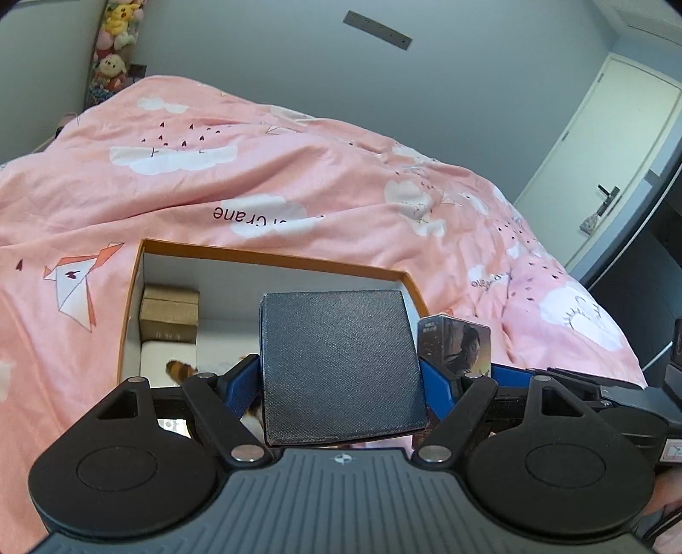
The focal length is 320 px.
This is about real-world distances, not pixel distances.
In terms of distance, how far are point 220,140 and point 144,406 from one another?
591mm

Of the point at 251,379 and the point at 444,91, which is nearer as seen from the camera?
the point at 251,379

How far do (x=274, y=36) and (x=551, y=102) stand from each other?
2.037 metres

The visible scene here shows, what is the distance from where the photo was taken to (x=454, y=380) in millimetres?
103

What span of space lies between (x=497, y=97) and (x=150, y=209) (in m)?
2.279

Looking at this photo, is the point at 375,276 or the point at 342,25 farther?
the point at 342,25

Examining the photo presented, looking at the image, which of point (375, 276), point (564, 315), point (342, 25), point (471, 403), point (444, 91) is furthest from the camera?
point (444, 91)

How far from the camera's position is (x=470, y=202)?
108.5cm

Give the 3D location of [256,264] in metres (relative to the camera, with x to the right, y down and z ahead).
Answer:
(-0.084, -0.021, 0.300)

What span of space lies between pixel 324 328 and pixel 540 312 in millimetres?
486

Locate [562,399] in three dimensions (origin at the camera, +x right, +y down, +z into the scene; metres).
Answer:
(0.063, 0.033, 0.071)

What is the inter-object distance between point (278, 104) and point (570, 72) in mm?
2229

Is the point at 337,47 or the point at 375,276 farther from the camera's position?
the point at 337,47

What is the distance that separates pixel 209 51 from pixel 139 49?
18.70 inches

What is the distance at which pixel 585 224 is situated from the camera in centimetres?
170.8

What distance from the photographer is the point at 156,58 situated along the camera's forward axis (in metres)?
1.282

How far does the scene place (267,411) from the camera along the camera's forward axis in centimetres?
11.2

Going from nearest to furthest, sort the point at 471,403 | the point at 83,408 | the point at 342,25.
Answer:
the point at 471,403, the point at 83,408, the point at 342,25

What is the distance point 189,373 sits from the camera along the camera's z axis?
0.248 m

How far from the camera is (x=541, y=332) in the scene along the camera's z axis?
430 millimetres

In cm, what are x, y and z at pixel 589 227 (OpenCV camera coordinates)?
(169.3, -40.1, 167.0)

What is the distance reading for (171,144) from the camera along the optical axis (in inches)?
20.21

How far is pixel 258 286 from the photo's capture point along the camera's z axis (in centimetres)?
32.5
